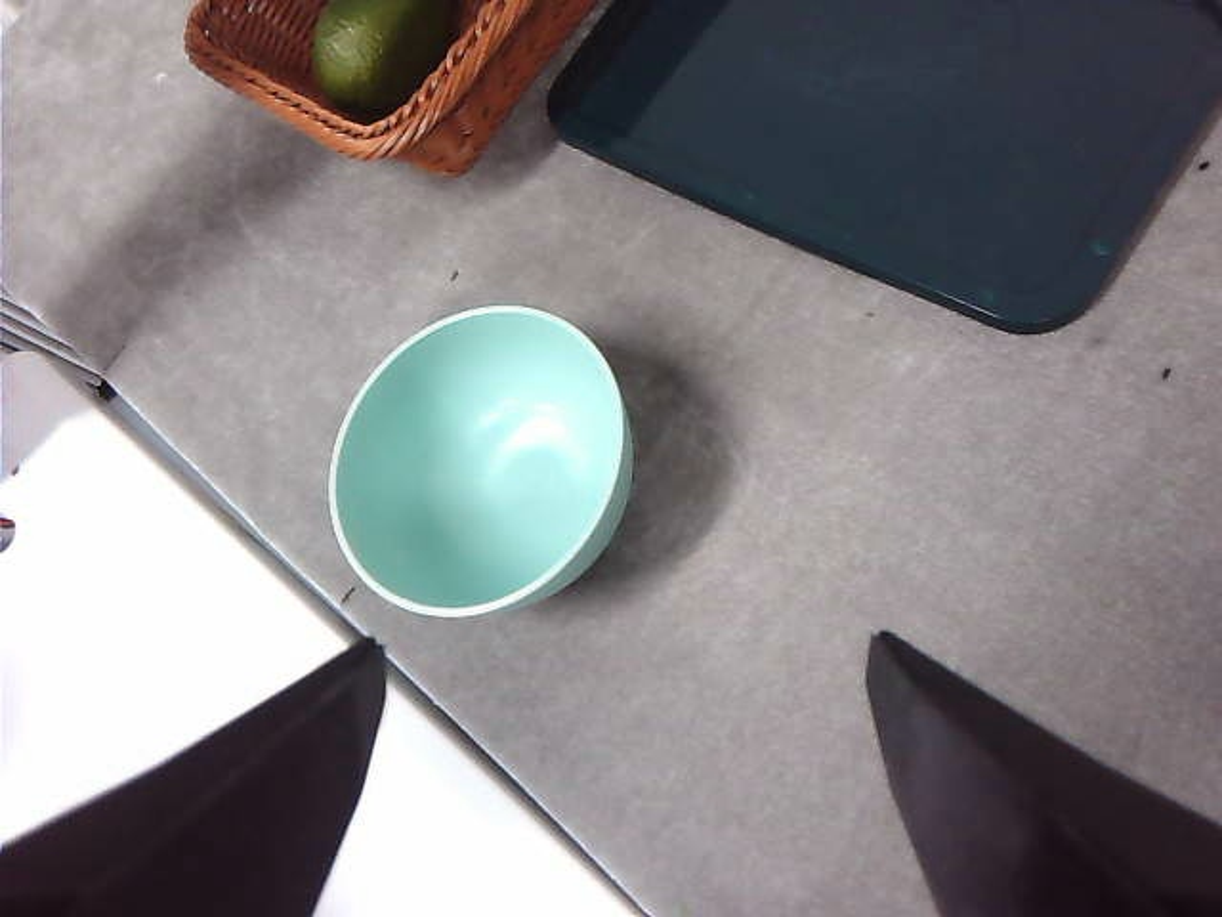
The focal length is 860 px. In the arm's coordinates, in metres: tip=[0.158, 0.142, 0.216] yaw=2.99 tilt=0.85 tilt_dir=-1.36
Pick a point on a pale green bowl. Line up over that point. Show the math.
Pale green bowl: pixel (485, 461)
Spot straight below the gripper: (837, 766)
Gap right in the picture ~ -0.135 m
Gap up in the picture ~ 0.124 m
Picture right, in the arm's axes = (cos(yaw), sin(yaw)) = (cos(2.99), sin(2.99)) = (-0.989, 0.151)
Picture up, in the arm's axes = (-sin(yaw), cos(yaw)) = (-0.151, -0.989)
Move = gap right * picture right + gap up * picture up = -0.135 * (-0.989, 0.151) + 0.124 * (-0.151, -0.989) = (0.115, -0.143) m
Goal = tip + move = (0.158, 0.142) + (0.115, -0.143) = (0.273, -0.001) m
Length of the move = sqrt(0.115**2 + (-0.143)**2) = 0.184 m
Lined up already (within 0.02 m)? 0.184 >= 0.02, so no
